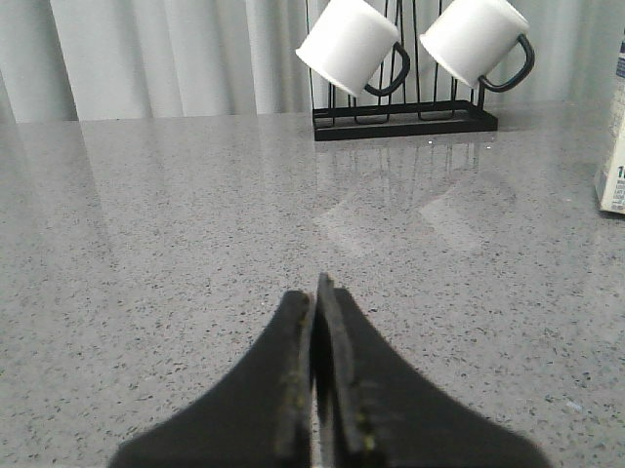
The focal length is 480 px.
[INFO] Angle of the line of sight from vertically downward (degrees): 64
